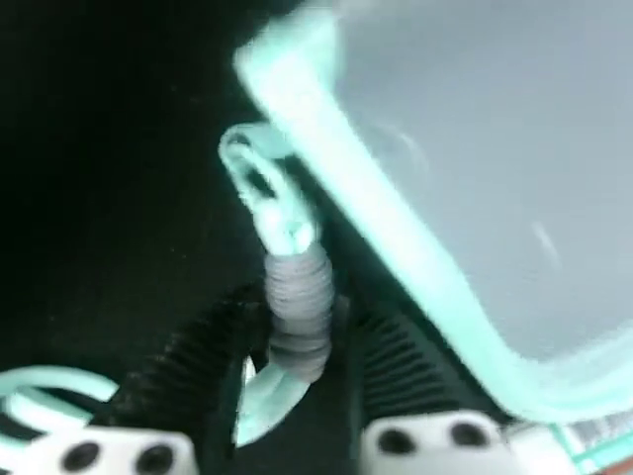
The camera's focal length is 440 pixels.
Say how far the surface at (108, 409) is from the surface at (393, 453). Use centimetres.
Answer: Roughly 5.3 cm.
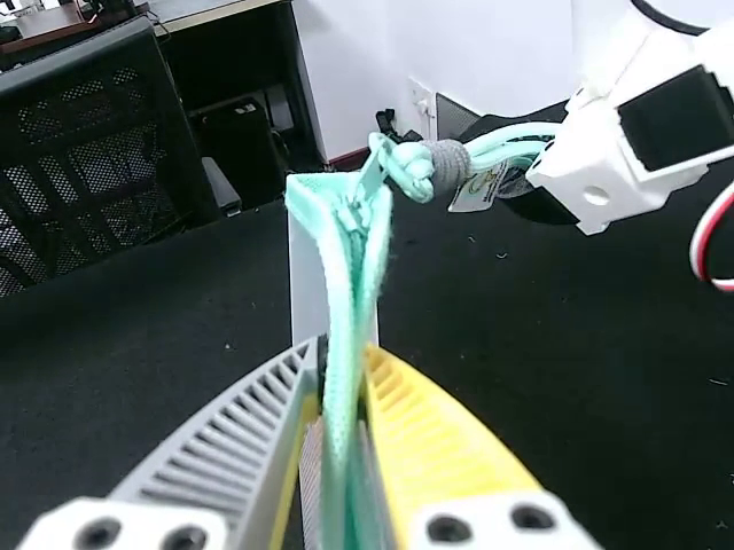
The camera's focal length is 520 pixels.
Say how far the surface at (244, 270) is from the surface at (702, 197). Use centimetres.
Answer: Roughly 40.5 cm.
